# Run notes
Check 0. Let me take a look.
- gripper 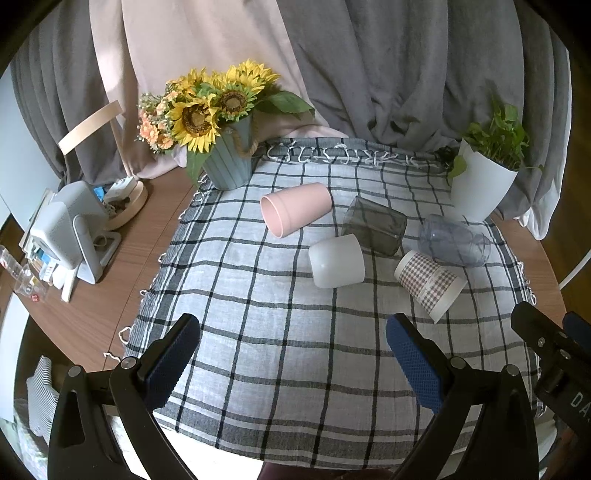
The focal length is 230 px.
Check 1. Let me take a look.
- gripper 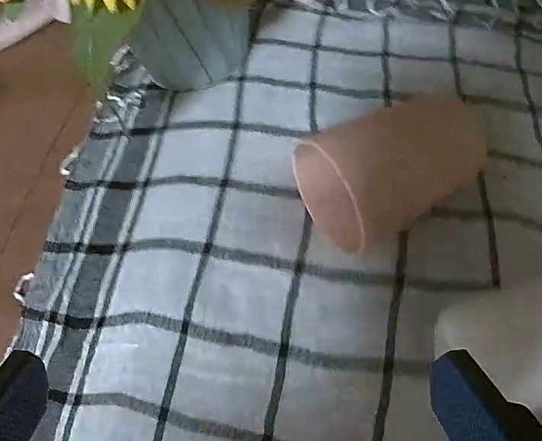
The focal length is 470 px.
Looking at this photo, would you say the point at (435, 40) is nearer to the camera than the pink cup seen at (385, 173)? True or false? False.
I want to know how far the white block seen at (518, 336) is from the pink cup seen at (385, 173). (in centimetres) 10.6
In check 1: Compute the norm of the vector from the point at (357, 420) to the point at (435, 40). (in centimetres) 31.8
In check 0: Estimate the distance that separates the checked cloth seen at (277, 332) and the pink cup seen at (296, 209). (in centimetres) 18.3
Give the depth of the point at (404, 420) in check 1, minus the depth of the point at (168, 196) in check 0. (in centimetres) -28.2
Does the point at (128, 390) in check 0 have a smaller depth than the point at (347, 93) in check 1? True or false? True.
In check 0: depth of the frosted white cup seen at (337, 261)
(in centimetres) 27.7
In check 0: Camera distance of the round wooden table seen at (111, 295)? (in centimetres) 33.4
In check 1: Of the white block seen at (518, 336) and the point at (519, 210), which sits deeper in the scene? point at (519, 210)
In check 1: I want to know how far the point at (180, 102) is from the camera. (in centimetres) 37.8
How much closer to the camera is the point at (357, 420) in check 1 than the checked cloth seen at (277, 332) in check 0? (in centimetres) 4.9
